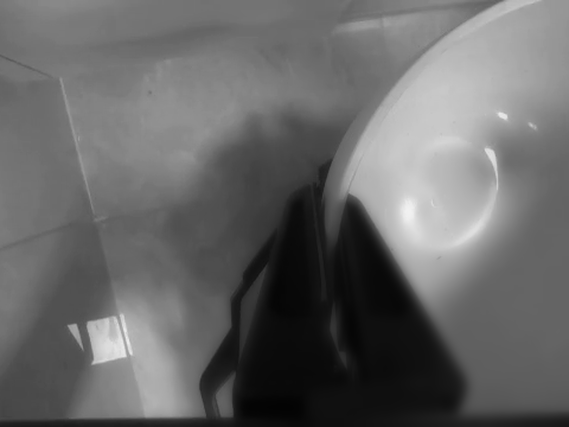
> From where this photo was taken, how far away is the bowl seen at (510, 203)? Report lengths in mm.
172 mm
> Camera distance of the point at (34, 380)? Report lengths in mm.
469 mm
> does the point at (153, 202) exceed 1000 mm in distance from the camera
no
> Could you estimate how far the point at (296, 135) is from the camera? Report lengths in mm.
677 mm
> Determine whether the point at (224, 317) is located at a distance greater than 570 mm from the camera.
yes
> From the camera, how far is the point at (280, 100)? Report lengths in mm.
664 mm
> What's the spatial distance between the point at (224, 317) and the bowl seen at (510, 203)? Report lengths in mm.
658 mm
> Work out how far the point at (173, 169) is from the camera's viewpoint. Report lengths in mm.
668 mm
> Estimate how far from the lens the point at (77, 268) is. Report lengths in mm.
602 mm
